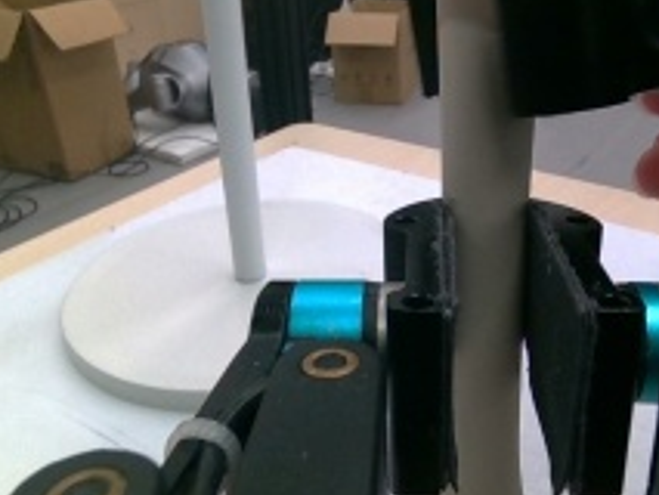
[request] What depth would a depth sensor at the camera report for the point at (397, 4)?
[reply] 9.0 ft.
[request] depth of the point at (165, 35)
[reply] 9.8 ft.
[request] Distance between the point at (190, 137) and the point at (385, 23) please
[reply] 2.7 ft.
